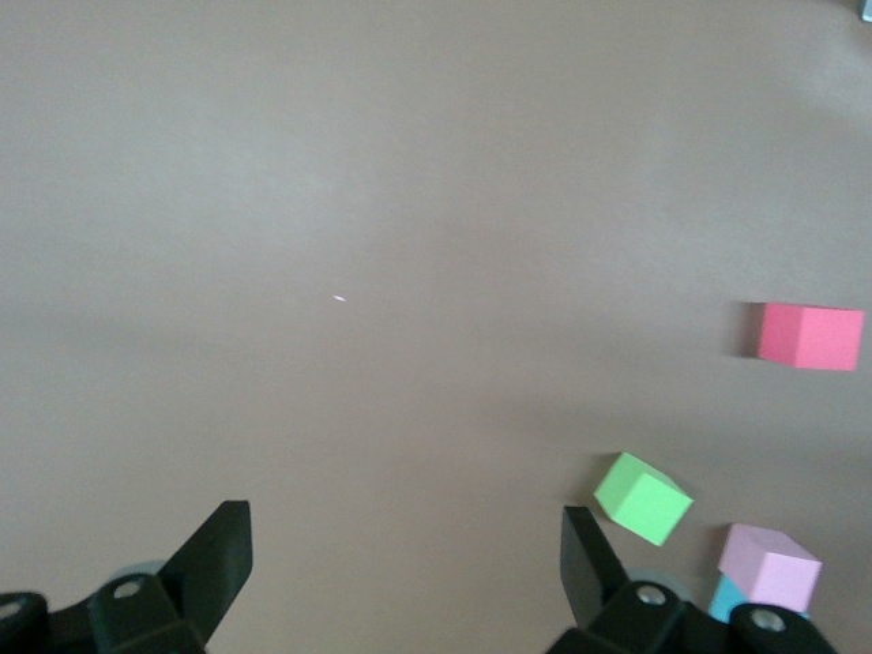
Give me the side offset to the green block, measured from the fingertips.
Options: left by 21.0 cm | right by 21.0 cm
right by 21.0 cm
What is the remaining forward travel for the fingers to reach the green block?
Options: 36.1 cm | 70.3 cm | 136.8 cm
36.1 cm
